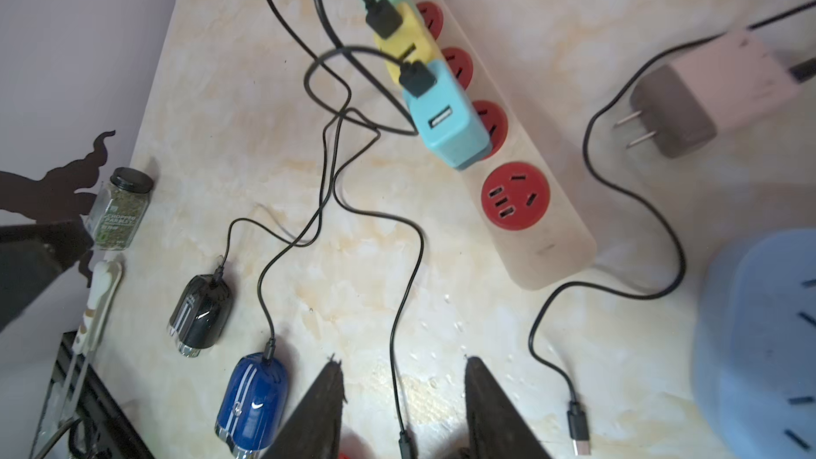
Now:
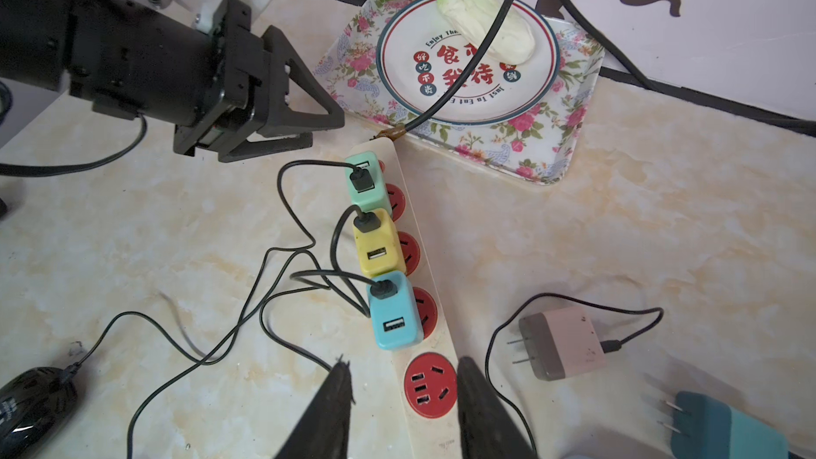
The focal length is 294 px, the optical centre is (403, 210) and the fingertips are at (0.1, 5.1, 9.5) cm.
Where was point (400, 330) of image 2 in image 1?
[448, 120]
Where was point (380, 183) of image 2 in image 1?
out of view
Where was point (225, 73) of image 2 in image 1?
out of view
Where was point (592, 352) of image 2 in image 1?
[767, 83]
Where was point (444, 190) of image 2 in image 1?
out of view
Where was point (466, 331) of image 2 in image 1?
[556, 139]
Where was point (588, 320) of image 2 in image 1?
[757, 43]
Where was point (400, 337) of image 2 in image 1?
[450, 127]
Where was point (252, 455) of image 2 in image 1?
[359, 307]
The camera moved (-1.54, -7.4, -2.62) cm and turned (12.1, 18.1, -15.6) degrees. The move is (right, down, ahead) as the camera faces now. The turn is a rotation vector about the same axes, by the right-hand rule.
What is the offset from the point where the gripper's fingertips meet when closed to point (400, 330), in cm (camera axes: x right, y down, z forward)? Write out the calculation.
Same point in image 1: (448, 120)
Lens distortion: small, but non-square pixels can throw off triangulation
Depth by eye ~ 17.2 cm
Right of the camera ~ -0.2 cm
Down from the camera ~ 6.6 cm
From the fingertips = (right, down, depth) - fingertips = (-0.2, 6.6, 17.2) - (0.1, 5.1, 9.5) = (-0.3, 1.5, 7.7) cm
Between the fingers? no
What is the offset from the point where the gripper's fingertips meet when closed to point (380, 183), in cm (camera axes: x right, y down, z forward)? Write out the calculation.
Same point in image 1: out of view, so can't triangulate
Depth by eye ~ 21.1 cm
Right of the camera = (x - centre x) * depth / focal length = (380 - 403) * 21.1 / 294 = -1.7 cm
Down from the camera = (y - centre y) * depth / focal length = (183 - 210) * 21.1 / 294 = -1.9 cm
From the fingertips = (right, down, depth) - fingertips = (-1.7, -1.9, 21.1) - (0.1, 5.1, 9.5) = (-1.8, -7.0, 11.6) cm
Between the fingers? no
